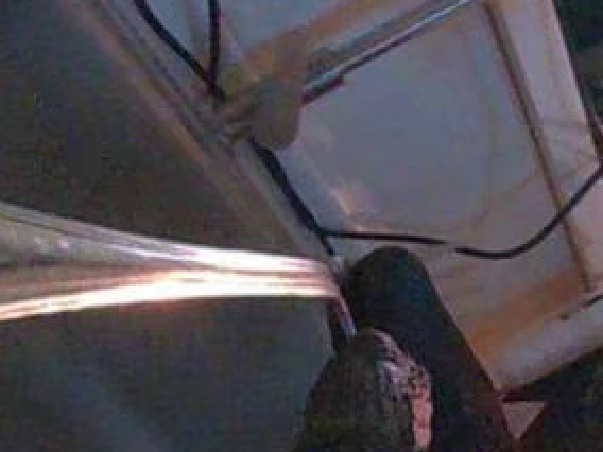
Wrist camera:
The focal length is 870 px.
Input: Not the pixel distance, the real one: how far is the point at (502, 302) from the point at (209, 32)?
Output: Around 0.393 m.
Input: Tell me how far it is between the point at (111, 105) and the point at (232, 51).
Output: approx 0.115 m
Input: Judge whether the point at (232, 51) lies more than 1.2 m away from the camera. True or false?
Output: False
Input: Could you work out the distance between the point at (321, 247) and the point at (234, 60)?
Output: Somewhere around 0.169 m.
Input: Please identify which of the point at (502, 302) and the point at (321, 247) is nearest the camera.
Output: The point at (321, 247) sits closer.
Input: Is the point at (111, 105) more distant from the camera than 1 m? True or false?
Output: False
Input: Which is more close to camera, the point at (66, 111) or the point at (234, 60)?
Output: That would be the point at (66, 111).
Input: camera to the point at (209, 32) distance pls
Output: Approximately 0.540 m.
